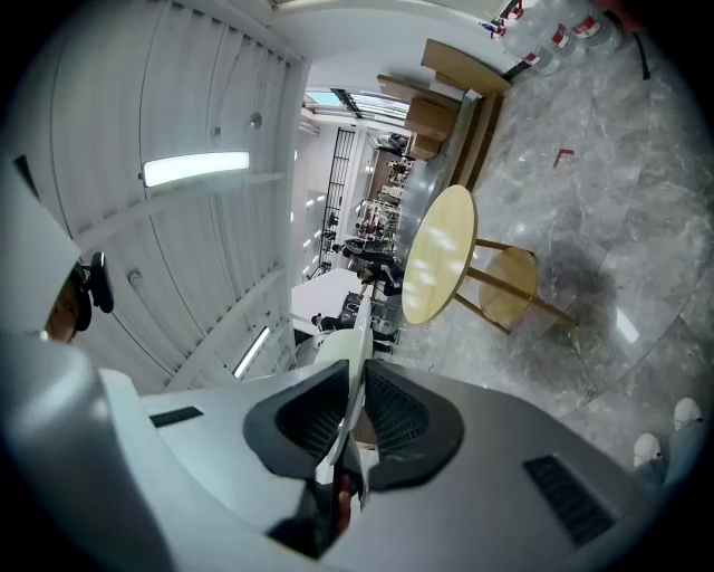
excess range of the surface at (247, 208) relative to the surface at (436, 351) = 0.5 meters.
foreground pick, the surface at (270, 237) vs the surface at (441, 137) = The surface at (441, 137).
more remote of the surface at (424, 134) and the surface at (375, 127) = The surface at (375, 127).
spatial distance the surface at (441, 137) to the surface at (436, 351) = 3.0 meters.
